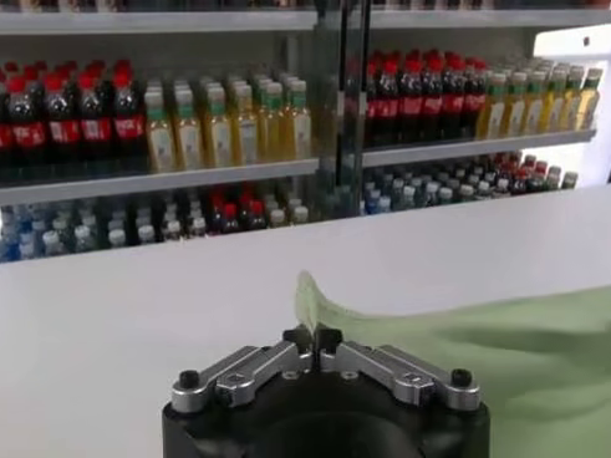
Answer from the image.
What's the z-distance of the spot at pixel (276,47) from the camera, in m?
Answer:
About 1.294 m.
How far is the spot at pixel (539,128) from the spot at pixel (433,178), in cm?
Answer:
roughly 35.2 cm
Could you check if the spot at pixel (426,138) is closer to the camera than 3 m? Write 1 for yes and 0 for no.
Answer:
1
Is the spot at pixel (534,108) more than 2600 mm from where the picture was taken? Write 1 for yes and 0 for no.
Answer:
0
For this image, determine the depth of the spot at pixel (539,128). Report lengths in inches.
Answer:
Close to 53.1 in.
